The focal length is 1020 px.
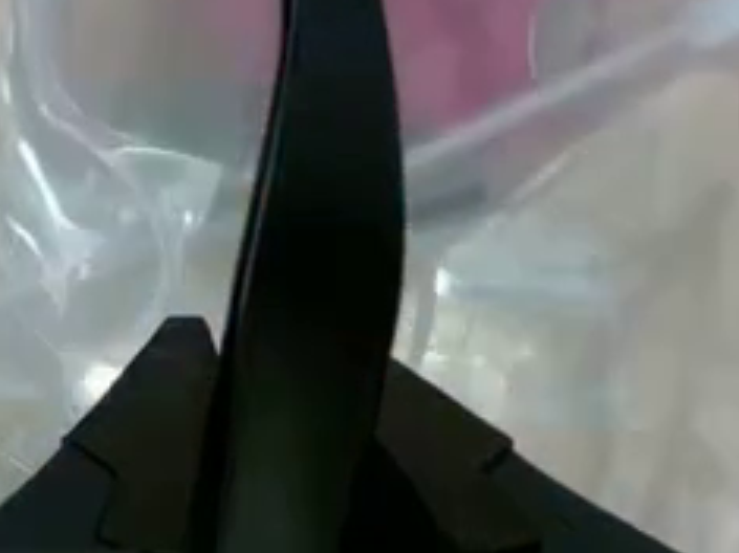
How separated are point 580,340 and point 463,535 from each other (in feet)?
0.98

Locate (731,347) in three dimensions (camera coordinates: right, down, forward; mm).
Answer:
(113, 22, 362)

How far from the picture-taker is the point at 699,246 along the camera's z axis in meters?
0.35

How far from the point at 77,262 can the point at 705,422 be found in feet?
0.71

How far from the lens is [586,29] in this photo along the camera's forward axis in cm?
32.6

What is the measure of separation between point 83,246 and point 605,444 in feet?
0.62

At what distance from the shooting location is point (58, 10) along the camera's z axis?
1.025 feet

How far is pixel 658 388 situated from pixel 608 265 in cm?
4.6

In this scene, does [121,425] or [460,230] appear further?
[460,230]

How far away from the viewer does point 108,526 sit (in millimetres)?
63

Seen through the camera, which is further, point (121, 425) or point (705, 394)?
point (705, 394)

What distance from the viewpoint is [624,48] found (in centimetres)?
32.8

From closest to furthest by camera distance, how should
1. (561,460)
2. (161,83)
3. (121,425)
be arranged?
(121,425) → (161,83) → (561,460)

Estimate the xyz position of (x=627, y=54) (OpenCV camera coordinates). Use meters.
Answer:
(0.076, -0.068, 0.329)

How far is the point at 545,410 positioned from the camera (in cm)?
36.7

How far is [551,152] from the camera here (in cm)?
33.8

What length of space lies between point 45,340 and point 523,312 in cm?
16.3

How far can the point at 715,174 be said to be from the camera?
34.3 cm

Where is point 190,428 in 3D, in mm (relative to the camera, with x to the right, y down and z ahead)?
(-14, 12, 78)

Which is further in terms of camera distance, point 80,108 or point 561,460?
point 561,460

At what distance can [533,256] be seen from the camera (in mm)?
349

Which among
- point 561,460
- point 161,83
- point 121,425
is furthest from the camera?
point 561,460

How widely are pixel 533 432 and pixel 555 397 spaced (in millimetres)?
15
